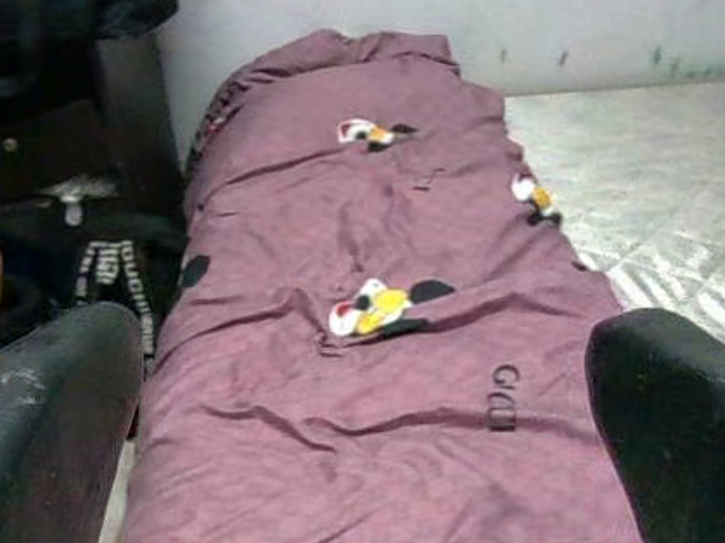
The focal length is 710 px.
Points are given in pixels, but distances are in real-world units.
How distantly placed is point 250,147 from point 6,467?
106.9cm

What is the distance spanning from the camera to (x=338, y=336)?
718 millimetres

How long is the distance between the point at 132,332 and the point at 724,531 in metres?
0.077

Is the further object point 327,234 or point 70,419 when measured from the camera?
point 327,234

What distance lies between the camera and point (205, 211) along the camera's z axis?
993mm

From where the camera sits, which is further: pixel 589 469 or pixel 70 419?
pixel 589 469

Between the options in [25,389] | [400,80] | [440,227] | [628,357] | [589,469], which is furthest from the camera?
[400,80]

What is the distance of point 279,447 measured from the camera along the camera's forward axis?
1.911 ft

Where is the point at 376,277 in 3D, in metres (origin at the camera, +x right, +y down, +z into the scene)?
(0.014, 0.007, 0.798)

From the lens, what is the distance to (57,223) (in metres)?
1.105

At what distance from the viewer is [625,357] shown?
9.2 centimetres

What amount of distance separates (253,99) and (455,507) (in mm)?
900

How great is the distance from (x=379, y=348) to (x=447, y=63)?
78.8cm

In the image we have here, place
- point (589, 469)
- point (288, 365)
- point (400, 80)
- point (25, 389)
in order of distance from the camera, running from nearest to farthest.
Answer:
point (25, 389), point (589, 469), point (288, 365), point (400, 80)

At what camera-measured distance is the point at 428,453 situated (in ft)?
1.850

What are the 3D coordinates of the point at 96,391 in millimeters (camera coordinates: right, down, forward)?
(-32, 14, 82)

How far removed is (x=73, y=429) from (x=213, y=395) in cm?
58.7

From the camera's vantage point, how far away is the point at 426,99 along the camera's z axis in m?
1.223

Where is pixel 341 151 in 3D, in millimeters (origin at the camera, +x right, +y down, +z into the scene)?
(-34, -185, 1097)

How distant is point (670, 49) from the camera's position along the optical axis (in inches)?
56.15

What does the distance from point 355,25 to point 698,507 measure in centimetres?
136.9

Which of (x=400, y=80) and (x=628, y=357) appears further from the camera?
(x=400, y=80)

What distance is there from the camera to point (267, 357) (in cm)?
69.3
